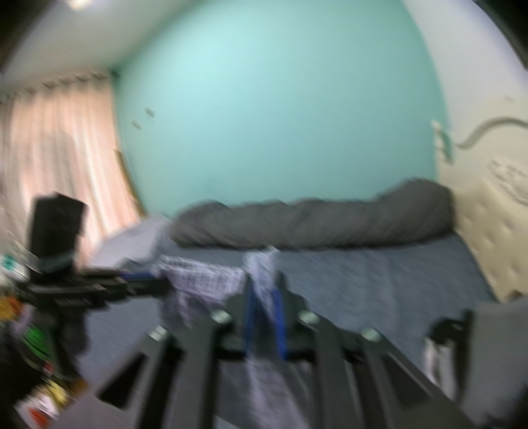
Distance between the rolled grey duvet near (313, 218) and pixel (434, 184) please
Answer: approximately 59 cm
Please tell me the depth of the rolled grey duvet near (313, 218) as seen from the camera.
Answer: approximately 93 cm
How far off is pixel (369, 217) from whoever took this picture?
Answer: approximately 77 cm
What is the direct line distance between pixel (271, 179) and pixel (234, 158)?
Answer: approximately 27 cm
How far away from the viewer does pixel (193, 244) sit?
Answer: approximately 119 cm
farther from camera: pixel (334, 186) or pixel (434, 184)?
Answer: pixel (334, 186)
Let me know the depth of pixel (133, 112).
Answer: approximately 136 cm
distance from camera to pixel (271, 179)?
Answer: approximately 116 cm
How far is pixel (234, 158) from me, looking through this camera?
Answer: approximately 120 cm
